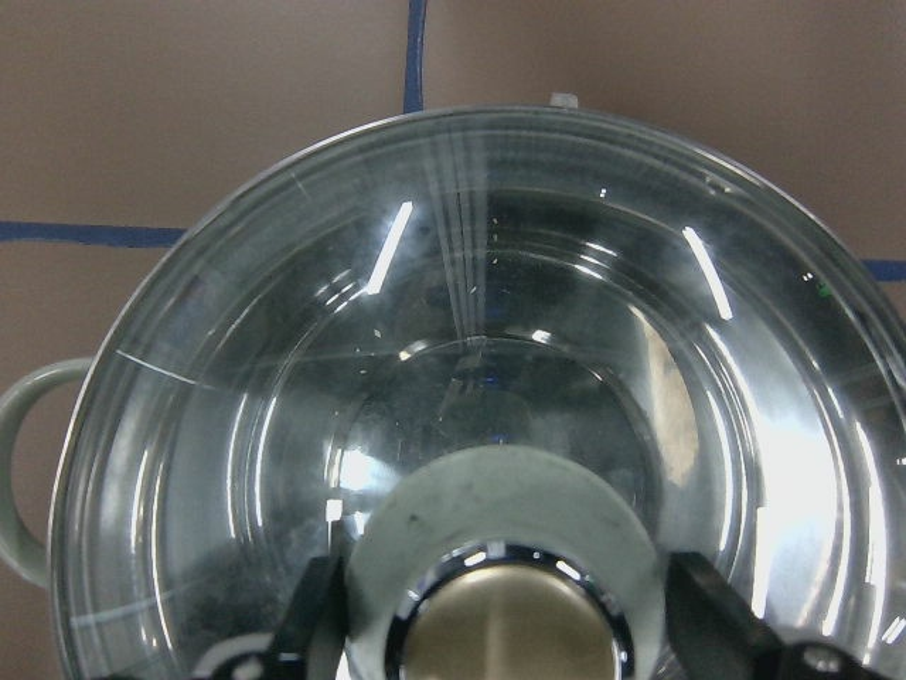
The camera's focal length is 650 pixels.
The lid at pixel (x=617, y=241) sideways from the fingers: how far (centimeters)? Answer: right: 3.7 centimeters
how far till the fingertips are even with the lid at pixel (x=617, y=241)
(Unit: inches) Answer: 1.8 inches
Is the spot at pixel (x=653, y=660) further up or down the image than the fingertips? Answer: down
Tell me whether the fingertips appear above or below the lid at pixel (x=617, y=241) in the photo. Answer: below
